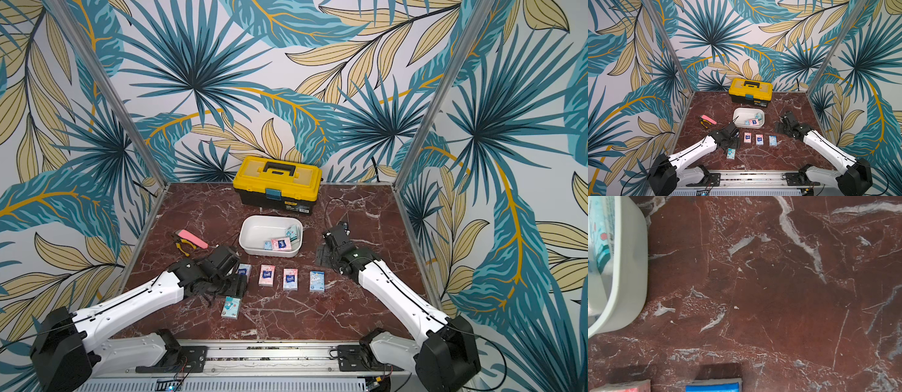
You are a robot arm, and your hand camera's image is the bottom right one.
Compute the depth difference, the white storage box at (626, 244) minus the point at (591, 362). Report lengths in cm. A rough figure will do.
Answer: -5
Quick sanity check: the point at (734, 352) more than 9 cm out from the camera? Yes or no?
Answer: yes
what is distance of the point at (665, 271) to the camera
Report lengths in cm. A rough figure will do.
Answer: 24
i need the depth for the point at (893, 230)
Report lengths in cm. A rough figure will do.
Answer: 22
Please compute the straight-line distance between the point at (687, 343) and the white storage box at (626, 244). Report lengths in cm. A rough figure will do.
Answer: 11
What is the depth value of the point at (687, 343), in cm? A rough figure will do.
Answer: 23
